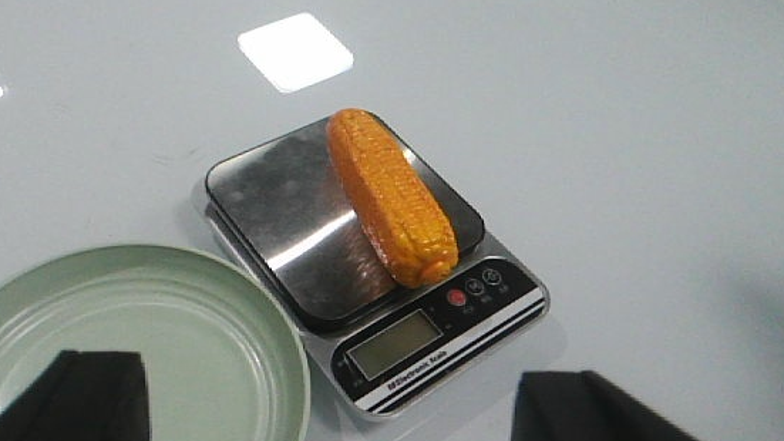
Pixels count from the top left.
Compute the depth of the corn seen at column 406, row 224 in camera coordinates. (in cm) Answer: Approximately 37.8 cm.
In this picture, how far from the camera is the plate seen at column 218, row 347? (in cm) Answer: Roughly 40.1 cm.
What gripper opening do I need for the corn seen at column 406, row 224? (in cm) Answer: 4.3 cm wide.
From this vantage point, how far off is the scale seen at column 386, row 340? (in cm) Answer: That's 39.3 cm.
